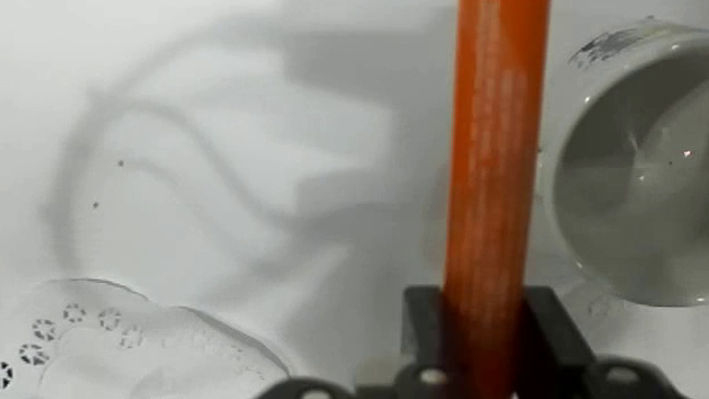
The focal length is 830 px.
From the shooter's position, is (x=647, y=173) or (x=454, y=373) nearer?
(x=454, y=373)

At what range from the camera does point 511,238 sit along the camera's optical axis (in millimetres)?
151

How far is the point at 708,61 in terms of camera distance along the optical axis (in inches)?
12.94

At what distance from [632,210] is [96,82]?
0.240m

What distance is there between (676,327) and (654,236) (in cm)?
9.4

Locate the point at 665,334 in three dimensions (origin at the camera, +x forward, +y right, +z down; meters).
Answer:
(0.408, 0.152, 0.066)

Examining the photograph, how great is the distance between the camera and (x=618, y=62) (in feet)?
0.947

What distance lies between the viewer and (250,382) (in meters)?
0.421

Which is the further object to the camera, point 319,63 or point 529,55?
point 319,63

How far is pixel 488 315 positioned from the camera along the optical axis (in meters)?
0.155

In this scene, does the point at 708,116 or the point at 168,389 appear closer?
the point at 708,116

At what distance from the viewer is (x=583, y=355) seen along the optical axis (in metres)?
0.139

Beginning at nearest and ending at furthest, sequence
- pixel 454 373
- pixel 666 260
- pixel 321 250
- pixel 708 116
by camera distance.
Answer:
pixel 454 373 < pixel 666 260 < pixel 708 116 < pixel 321 250

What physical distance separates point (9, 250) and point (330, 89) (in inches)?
7.05

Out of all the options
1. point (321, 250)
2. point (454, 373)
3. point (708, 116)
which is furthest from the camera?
point (321, 250)

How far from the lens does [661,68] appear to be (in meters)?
0.347

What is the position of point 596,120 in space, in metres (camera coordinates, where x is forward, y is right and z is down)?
(0.357, 0.102, -0.033)

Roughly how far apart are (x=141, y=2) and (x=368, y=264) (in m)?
0.157

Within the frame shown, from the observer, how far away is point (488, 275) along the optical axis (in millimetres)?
153

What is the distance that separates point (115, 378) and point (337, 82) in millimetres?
192

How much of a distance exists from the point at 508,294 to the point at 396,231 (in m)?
0.236

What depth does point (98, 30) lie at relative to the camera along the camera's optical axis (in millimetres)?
361

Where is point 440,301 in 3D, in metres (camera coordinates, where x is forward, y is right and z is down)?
(0.157, 0.016, 0.020)
